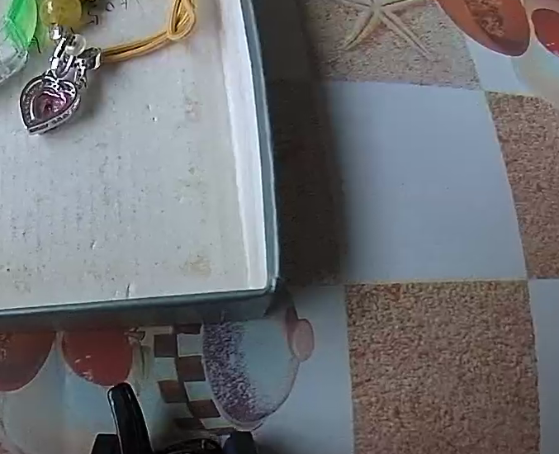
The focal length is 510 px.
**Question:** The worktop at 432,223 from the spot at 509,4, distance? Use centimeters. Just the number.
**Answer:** 11.2

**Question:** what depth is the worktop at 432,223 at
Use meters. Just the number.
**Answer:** 0.148

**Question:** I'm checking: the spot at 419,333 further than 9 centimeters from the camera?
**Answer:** yep

